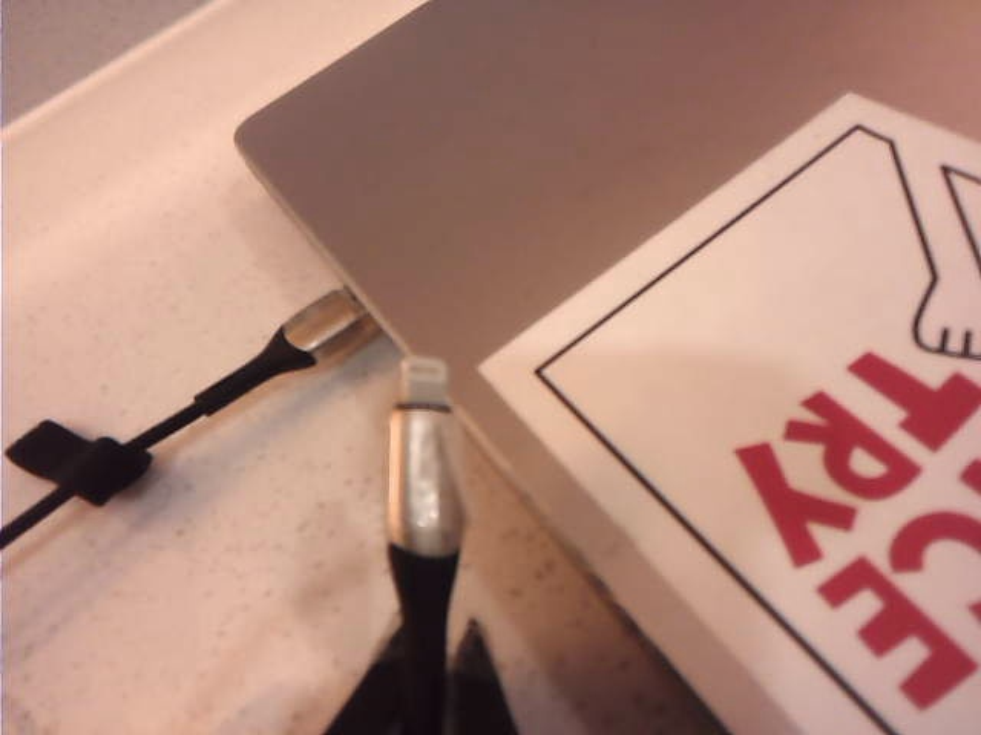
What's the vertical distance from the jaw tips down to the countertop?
2.3 cm

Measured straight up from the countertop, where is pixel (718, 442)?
2.2 cm

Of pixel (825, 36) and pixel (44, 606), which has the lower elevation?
pixel (44, 606)

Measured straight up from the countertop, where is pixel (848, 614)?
2.2 cm

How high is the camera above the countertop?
11.5 cm

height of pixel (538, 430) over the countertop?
2.2 cm

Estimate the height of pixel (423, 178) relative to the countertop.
2.2 cm

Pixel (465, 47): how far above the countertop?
2.2 cm

